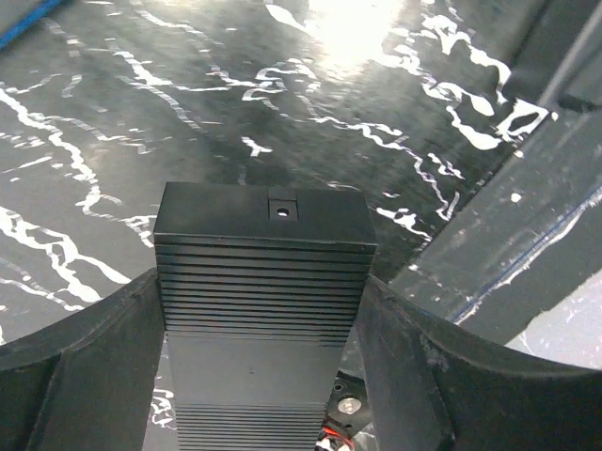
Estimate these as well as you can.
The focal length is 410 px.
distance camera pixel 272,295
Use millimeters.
Approximately 130 mm.

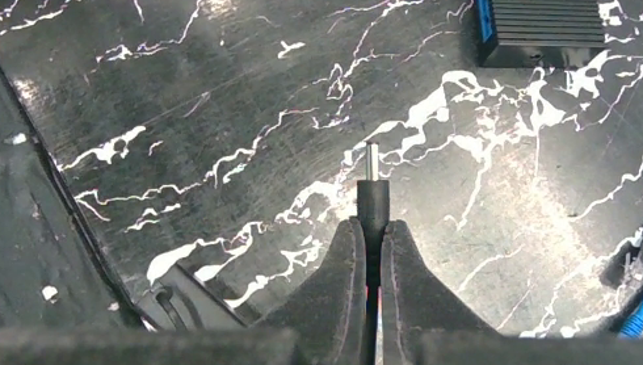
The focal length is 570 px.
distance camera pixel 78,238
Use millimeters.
Approximately 290 mm.

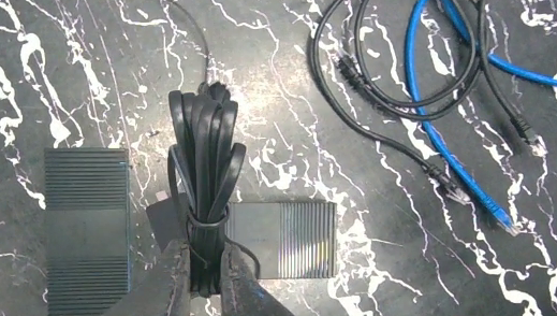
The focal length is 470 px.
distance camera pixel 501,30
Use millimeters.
Approximately 478 mm.

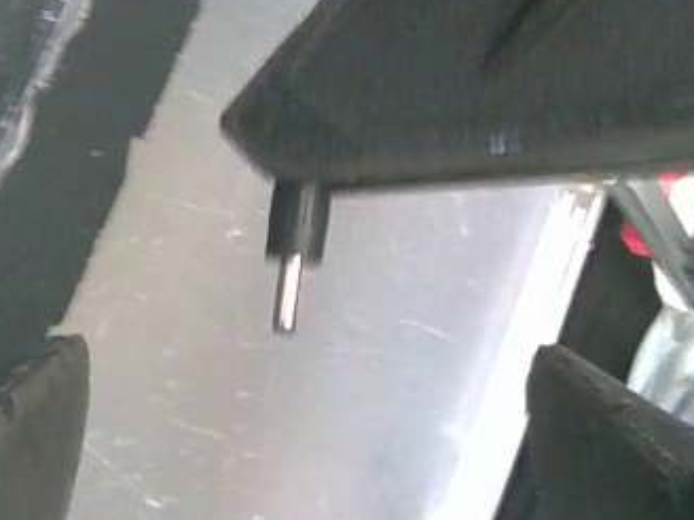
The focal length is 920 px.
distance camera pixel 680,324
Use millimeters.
Approximately 1088 mm.

